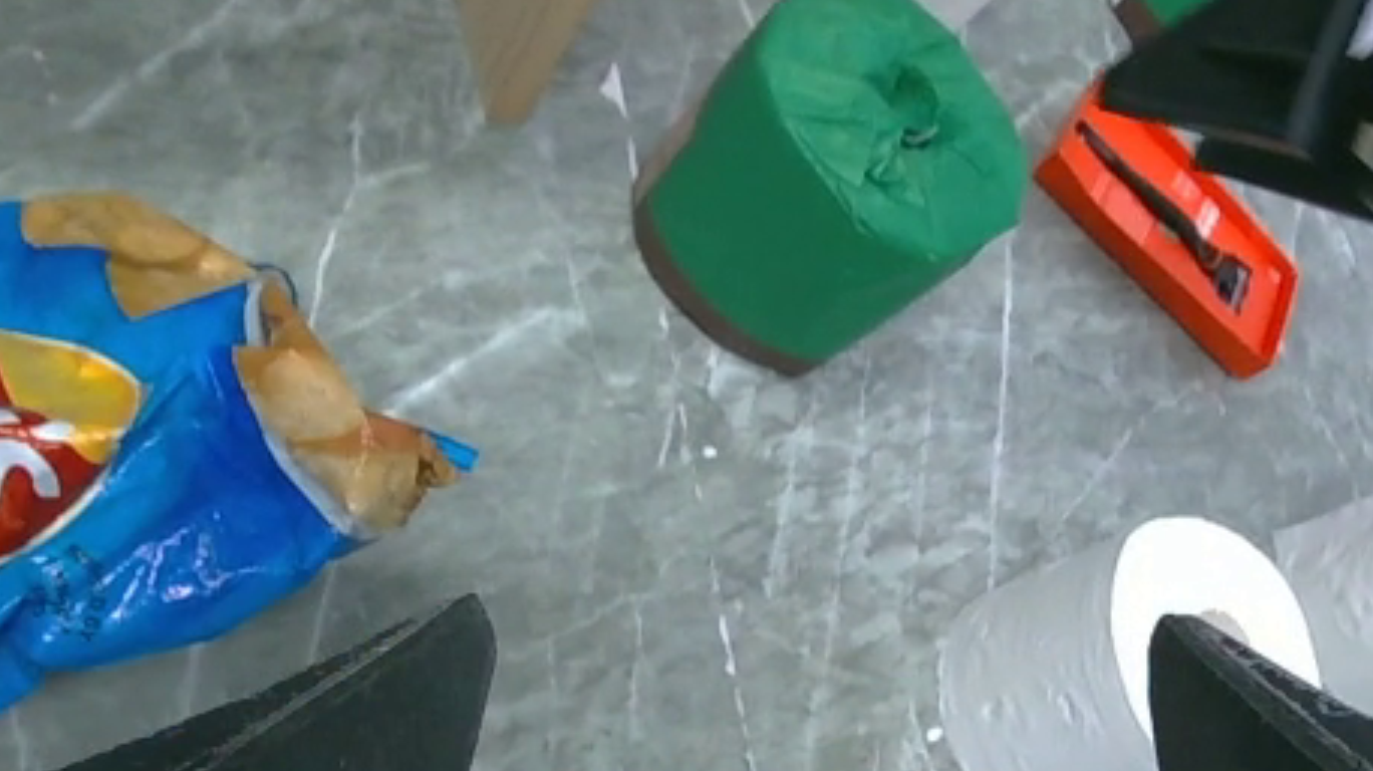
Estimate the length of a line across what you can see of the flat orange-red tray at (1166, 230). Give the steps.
Real span ≈ 17.8 cm
Edge pixels: (1067, 121), (1284, 338)
Span in pixels = sqrt((1284 - 1067)^2 + (338 - 121)^2) = 307 px
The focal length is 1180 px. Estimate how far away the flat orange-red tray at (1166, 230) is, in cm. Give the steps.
Depth = focal length * real span / span in pixels = 1180 * 17.8 / 307 = 68.4 cm
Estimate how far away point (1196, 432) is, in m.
0.638
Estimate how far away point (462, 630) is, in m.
0.142
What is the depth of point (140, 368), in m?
0.281
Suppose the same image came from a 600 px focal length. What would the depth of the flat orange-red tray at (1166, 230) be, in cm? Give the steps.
Depth = focal length * real span / span in pixels = 600 * 17.8 / 307 = 34.8 cm
